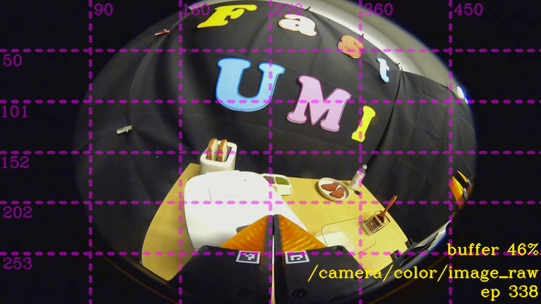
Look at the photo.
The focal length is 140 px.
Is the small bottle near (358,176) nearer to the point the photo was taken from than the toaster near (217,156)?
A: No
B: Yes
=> A
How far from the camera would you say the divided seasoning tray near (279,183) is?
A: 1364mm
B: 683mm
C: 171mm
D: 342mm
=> B
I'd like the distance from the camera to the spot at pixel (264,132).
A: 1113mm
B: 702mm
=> B
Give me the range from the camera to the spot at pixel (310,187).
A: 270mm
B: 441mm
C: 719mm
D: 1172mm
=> C
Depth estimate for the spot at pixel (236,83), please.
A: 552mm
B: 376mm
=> A
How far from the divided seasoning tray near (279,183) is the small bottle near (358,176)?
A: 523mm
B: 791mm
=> A
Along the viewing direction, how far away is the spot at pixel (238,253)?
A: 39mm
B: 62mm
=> B
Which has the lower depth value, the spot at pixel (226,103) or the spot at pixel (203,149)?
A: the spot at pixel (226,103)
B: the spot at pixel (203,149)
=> A
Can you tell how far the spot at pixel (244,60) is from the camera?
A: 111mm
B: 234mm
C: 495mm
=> C
